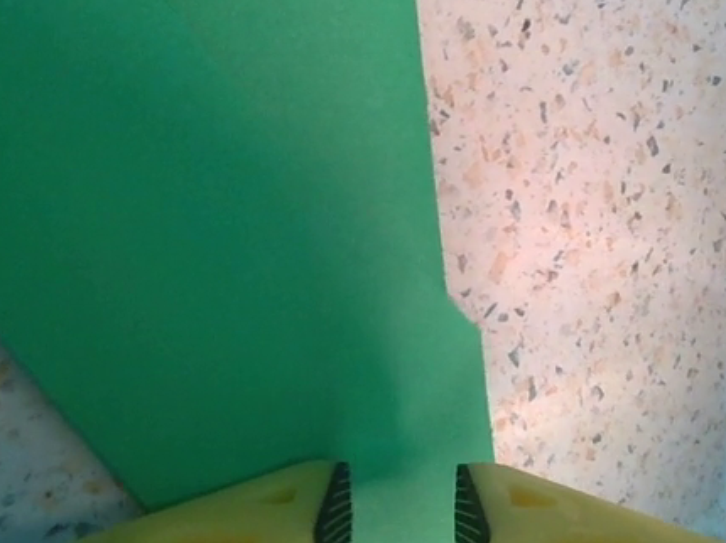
Query: Before grasping the green paper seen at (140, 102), does the gripper need to go left?
Result: yep
Query: Vertically, in the tool's frame, how far is it from the tool tip's line to the green paper?
Result: 5.6 cm up
